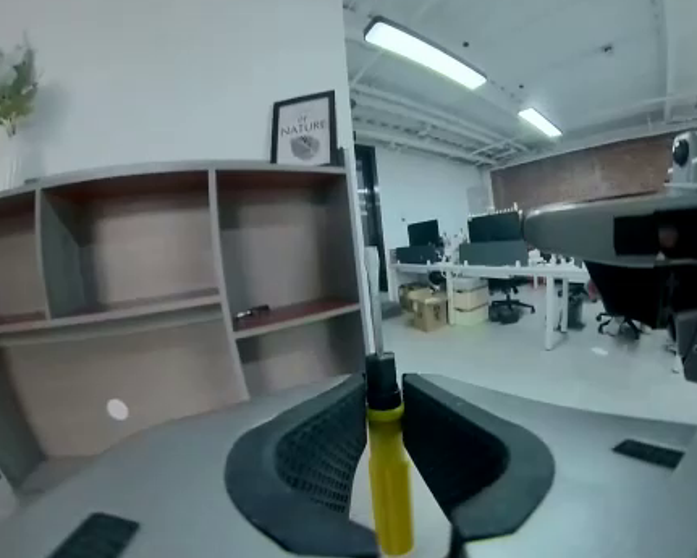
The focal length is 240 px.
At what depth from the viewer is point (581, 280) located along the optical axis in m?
1.493

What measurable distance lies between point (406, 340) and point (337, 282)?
7.794 ft

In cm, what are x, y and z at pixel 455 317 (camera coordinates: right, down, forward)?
(135.1, 51.6, 292.9)

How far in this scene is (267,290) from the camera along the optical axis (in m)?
0.555

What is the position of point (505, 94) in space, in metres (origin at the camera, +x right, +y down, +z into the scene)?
(1.953, -2.357, 2.221)

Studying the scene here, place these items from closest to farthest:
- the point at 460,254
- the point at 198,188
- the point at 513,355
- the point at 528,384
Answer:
the point at 198,188
the point at 528,384
the point at 513,355
the point at 460,254

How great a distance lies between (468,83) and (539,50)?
102.5 centimetres

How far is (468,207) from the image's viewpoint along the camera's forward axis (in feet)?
15.007

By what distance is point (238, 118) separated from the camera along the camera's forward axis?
18.98 inches

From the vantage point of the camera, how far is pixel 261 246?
539 mm

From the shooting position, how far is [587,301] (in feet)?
8.500

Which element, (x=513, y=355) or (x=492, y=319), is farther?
(x=492, y=319)

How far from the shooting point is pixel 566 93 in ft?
6.234

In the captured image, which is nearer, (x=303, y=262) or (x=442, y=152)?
(x=303, y=262)

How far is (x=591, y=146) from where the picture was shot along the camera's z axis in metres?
2.748

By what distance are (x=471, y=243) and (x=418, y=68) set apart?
198.6cm

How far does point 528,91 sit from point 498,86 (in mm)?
459

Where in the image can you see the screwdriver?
[387,479]
